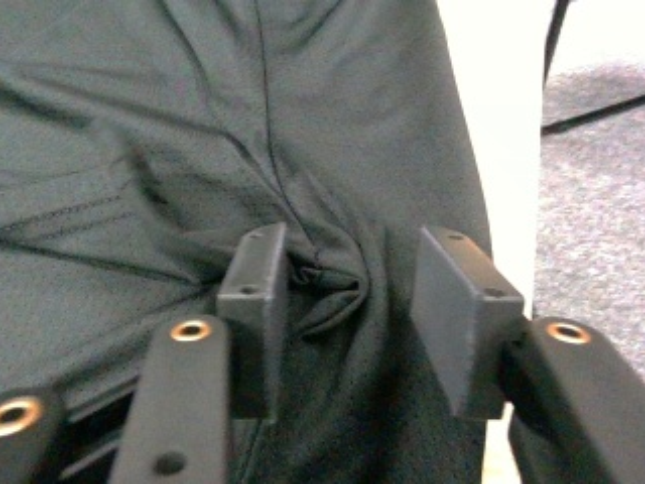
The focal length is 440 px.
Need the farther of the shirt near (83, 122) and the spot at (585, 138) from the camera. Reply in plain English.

Of the shirt near (83, 122) and the spot at (585, 138), the more remote from the camera is the spot at (585, 138).

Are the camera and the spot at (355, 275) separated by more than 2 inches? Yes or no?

yes

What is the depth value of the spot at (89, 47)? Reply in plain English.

The camera sees the spot at (89, 47) at a depth of 18.8 centimeters.

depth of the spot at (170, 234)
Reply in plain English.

The camera is separated from the spot at (170, 234) by 12.8 centimeters.

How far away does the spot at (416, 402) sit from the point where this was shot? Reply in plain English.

The camera sees the spot at (416, 402) at a depth of 9.9 centimeters.

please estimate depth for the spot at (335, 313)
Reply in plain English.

Measured from the camera, the spot at (335, 313) is 11.2 centimeters away.

